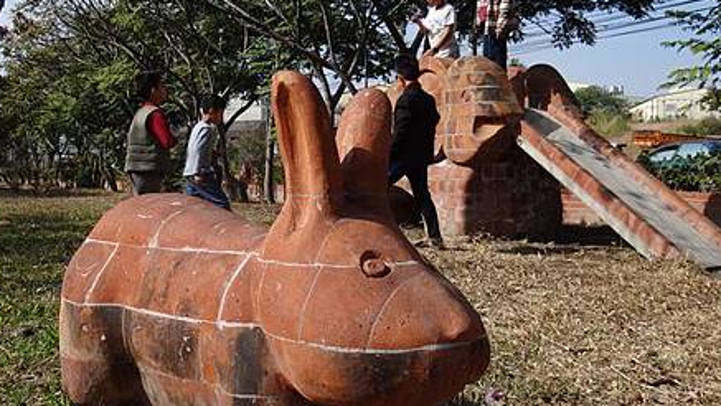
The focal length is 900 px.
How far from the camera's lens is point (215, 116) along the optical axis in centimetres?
735

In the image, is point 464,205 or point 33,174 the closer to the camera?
point 464,205

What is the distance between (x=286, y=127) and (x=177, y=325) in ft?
2.67

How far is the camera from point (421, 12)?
14983 millimetres

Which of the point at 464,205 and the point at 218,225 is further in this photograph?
the point at 464,205

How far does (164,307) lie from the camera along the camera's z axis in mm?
3039

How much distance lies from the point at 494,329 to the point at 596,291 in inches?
50.9

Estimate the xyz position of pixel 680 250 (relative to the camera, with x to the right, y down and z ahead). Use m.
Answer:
(2.53, 0.37, 7.08)

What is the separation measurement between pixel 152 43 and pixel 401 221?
44.7 feet

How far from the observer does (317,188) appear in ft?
8.49

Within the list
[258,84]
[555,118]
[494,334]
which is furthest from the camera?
[258,84]

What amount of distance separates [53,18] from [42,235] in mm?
10251

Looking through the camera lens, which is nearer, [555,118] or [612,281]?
[612,281]

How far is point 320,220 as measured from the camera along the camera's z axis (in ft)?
8.49

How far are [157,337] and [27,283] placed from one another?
4008 millimetres

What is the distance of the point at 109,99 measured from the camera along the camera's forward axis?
24.0 m

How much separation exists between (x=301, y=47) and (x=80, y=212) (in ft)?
15.6

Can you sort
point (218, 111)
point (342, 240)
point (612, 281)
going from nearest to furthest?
point (342, 240)
point (612, 281)
point (218, 111)

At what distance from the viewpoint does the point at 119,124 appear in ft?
91.4

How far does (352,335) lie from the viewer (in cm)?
234

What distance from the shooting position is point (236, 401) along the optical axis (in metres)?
2.67

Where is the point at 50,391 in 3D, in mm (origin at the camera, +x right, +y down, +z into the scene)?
(-1342, 817, 3876)

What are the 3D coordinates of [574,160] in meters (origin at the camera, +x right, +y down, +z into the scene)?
(1.86, -0.36, 7.79)
